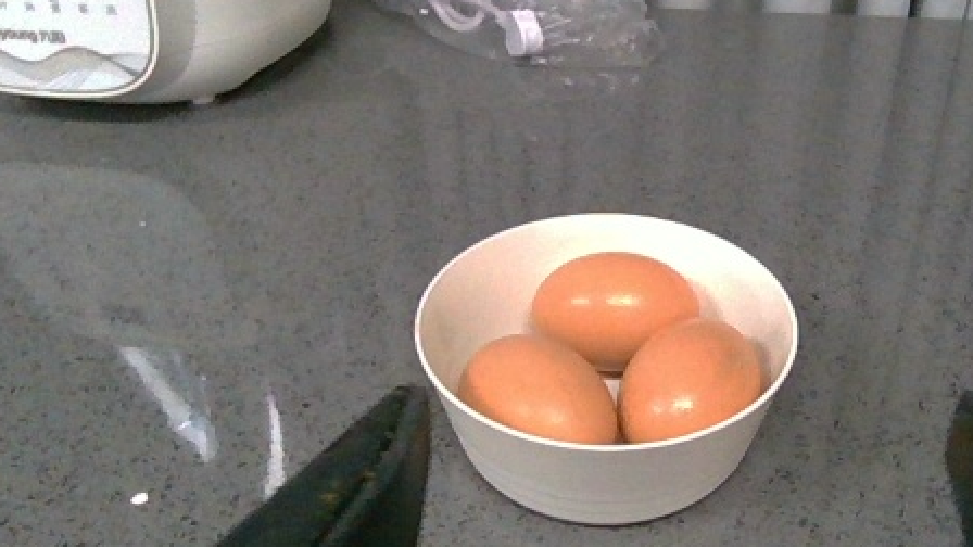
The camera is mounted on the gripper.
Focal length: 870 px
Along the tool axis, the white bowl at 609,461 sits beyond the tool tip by 3.6 inches.
